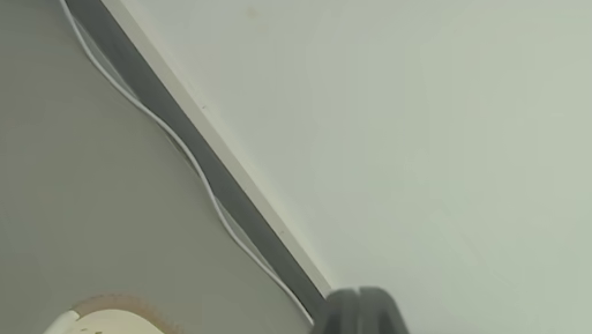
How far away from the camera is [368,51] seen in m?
0.722

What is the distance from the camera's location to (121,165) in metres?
0.752

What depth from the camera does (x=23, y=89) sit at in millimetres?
688

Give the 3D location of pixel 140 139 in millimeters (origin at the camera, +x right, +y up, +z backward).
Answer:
(-205, 33, -802)

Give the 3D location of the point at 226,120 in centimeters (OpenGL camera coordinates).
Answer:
(-9.3, 6.1, -82.8)

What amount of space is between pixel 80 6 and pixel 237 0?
0.211 metres

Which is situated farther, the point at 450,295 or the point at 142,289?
the point at 450,295

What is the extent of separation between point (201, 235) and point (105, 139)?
0.578ft

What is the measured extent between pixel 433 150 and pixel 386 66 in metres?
0.127

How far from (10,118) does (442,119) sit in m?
0.499

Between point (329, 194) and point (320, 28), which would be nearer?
point (320, 28)

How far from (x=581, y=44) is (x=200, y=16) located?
0.467 meters

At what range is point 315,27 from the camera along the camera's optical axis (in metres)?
0.730

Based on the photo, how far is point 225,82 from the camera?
803mm

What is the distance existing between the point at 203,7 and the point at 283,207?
29.4cm

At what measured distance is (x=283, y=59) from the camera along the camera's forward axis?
76.2cm

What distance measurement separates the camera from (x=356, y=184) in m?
0.810

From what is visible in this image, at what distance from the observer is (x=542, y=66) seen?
66.1 cm

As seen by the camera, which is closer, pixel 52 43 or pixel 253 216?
pixel 52 43

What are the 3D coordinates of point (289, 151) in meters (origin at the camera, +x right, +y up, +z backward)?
(-0.007, 0.019, -0.820)

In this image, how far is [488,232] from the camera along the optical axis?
0.776 m
